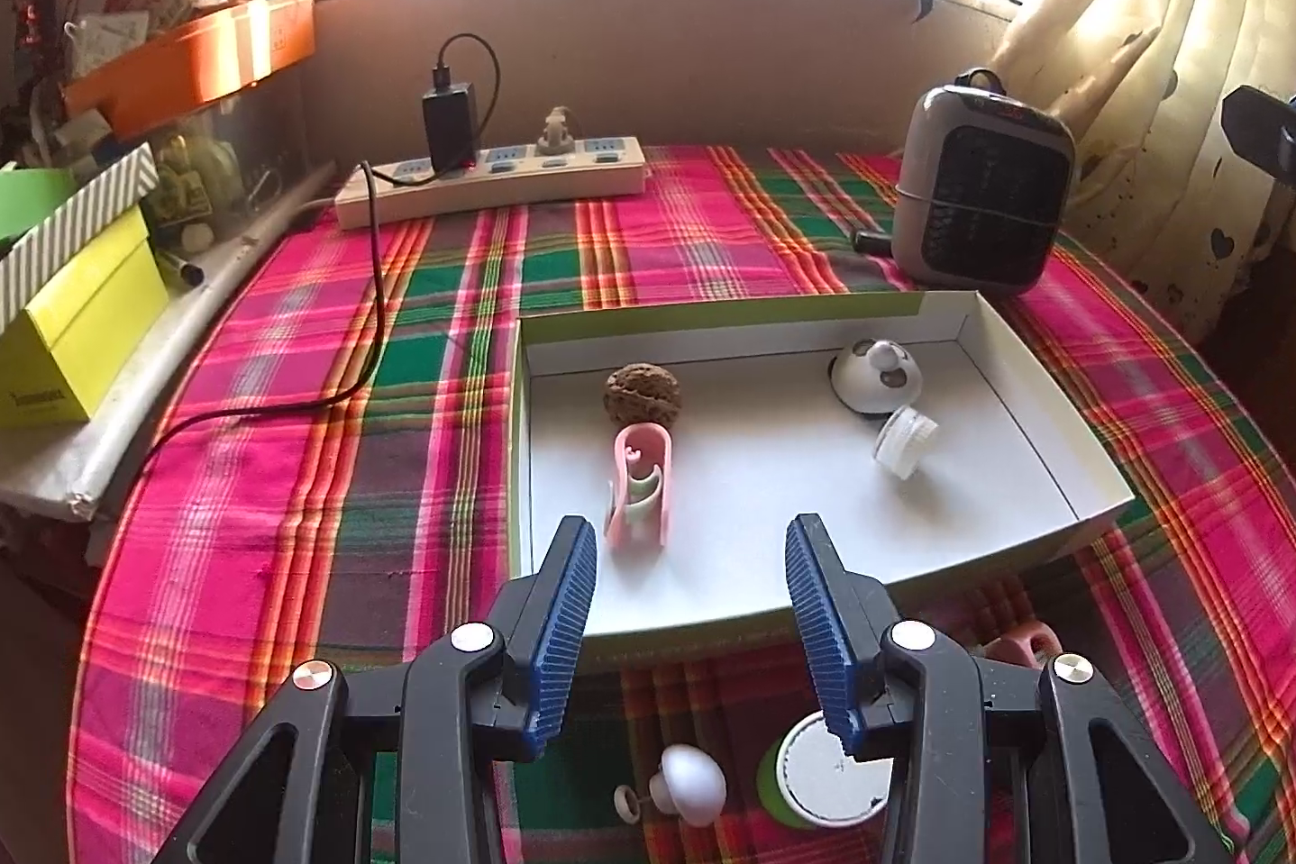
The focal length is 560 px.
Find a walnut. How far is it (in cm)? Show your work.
Pixel: (642, 394)
Opposite edges: (603, 394), (680, 396)
Span in pixels = sqrt((680 - 603)^2 + (396 - 394)^2) = 77 px
Physical span: about 3.0 cm
Depth = focal length * physical span / span in pixels = 560 * 3.0 / 77 = 21.8 cm
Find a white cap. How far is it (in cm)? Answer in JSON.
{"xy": [906, 441], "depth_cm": 20.2}
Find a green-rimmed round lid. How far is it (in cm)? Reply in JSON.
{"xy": [825, 772], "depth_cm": 11.3}
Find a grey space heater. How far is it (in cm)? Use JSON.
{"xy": [987, 195], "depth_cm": 28.8}
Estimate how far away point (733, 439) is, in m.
0.233
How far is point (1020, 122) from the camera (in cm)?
25.9
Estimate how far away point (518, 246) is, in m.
0.349
